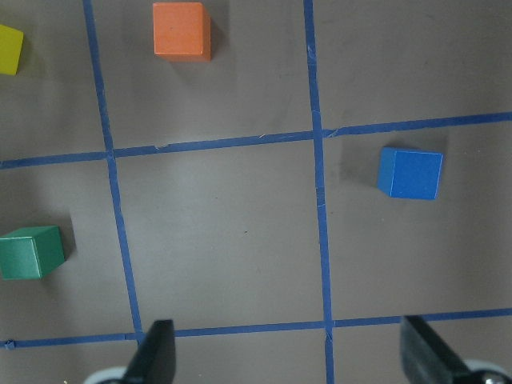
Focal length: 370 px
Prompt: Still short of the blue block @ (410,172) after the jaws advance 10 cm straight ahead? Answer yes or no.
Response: yes

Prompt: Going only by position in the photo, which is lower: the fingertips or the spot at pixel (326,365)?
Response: the spot at pixel (326,365)

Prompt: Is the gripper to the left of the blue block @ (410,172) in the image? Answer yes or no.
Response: yes

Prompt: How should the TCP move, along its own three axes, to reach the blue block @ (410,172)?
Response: 14.3 cm right; 5.3 cm up; 22.8 cm forward

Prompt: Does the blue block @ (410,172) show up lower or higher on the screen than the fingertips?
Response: higher

